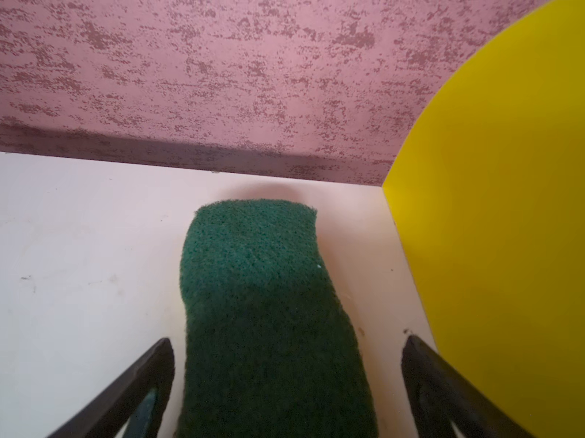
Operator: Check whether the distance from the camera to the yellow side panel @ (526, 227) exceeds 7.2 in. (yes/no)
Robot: No
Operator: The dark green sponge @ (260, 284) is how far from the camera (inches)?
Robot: Approximately 4.2 in
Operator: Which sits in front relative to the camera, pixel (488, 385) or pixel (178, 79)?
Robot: Pixel (488, 385)
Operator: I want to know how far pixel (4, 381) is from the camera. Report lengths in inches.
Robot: Approximately 3.7 in
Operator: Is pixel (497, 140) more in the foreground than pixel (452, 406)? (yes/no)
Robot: No
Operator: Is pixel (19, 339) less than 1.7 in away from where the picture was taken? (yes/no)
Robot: No
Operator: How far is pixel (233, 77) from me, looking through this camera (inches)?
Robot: Approximately 11.4 in
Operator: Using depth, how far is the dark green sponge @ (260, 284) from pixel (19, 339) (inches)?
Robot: Approximately 4.2 in
